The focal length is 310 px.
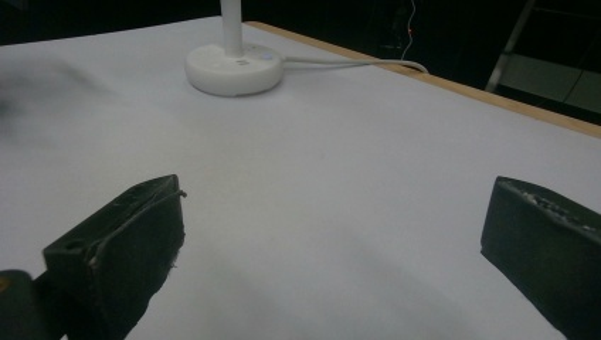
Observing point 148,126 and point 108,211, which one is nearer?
point 108,211

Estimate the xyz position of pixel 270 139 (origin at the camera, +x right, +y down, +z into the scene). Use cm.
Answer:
(-2.7, -2.9, 28.7)

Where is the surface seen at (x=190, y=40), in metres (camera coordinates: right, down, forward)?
(-0.174, -0.210, 0.491)

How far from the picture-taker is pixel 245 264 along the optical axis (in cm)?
18.3

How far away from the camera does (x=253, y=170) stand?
251 mm

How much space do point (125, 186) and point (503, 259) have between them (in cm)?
23.5

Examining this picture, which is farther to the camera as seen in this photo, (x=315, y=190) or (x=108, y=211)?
(x=315, y=190)

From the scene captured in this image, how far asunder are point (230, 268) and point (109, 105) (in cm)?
24.1

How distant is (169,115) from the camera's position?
1.015ft

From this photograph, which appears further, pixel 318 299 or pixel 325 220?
pixel 325 220

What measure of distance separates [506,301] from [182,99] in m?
0.332

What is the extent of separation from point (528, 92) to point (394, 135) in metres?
1.362

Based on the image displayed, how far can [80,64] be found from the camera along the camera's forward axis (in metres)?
0.391

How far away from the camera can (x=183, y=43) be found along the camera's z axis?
47.7cm

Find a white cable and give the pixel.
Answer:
(355, 63)

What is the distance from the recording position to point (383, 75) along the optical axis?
17.07 inches

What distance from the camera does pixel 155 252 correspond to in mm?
73

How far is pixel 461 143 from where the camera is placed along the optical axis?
0.305 metres
